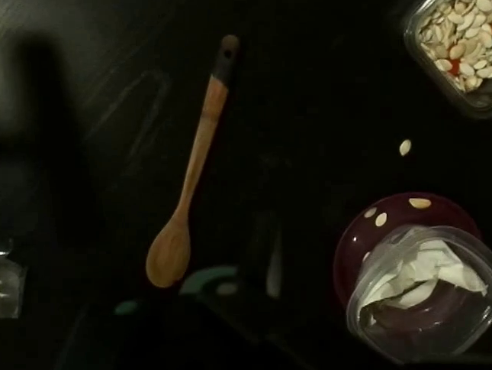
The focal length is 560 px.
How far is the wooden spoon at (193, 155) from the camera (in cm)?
65.0
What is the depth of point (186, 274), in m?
0.663
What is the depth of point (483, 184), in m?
0.676
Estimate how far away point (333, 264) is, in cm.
67.2
